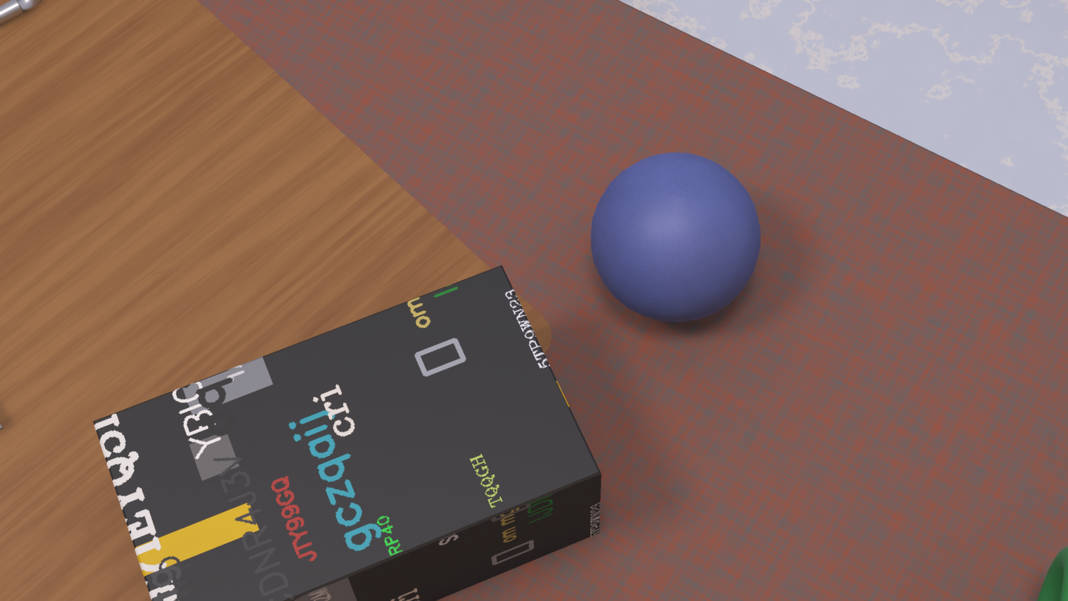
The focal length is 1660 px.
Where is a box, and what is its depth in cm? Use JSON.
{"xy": [360, 461], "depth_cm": 58.2}
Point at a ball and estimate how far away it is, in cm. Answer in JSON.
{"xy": [675, 237], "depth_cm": 62.1}
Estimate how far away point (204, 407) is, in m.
0.593
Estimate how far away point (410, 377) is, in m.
0.597
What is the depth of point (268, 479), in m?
0.580
